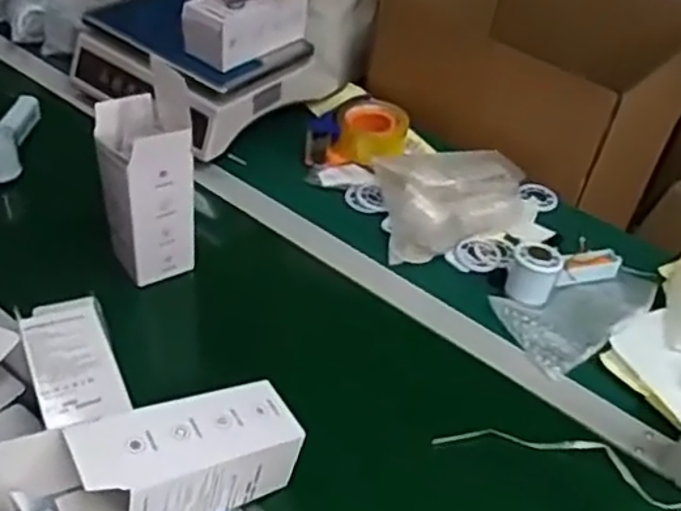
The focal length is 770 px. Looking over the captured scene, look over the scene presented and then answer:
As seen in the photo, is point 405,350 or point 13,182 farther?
point 13,182

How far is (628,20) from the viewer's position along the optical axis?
1245 millimetres

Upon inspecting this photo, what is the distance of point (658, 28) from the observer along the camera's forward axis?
1207mm

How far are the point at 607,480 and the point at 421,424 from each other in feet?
0.60

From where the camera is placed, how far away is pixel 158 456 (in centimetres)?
61.2

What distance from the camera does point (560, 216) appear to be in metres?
1.05

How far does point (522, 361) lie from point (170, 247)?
1.347 feet

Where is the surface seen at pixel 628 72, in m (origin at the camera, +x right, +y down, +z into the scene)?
(0.455, -0.289, 1.234)

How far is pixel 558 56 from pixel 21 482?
108.8cm

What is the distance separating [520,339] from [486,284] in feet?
0.34

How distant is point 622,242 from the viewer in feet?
3.40

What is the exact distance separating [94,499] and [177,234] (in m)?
0.32

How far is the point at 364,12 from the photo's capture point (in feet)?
4.06

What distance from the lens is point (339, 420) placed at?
80.9cm

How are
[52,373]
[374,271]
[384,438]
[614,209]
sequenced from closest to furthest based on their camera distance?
1. [52,373]
2. [384,438]
3. [374,271]
4. [614,209]

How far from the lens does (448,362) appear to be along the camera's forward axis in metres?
0.83

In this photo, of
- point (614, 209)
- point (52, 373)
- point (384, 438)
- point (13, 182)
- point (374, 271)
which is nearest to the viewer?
point (52, 373)

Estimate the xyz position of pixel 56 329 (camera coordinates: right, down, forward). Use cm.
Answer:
(-26.6, 7.0, 72.2)

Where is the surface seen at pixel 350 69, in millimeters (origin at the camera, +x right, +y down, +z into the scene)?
(17, -299, 1255)

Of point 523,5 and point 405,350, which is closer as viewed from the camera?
point 405,350

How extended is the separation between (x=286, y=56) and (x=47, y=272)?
1.454 feet

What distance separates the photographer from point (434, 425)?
787 mm

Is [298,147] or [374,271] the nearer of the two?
[374,271]
